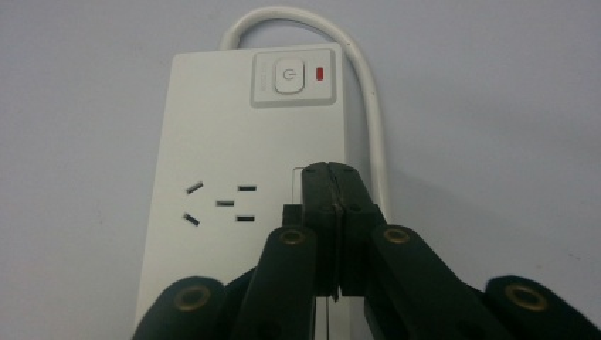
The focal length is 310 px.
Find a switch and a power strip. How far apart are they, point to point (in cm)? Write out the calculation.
Switch: at (291, 65), depth: about 13.9 cm
Power strip: at (253, 123), depth: about 13.7 cm
Gap across the image: about 3.2 cm
Depth gap = 13.9 - 13.7 = 0.2 cm
Straight-line distance = sqrt(gap across the image^2 + depth gap^2) = sqrt(3.2^2 + 0.2^2) = 3.2 cm
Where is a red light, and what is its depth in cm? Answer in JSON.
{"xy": [319, 68], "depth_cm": 13.7}
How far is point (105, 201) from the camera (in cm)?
16.3
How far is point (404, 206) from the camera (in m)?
0.142
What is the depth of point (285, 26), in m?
0.177
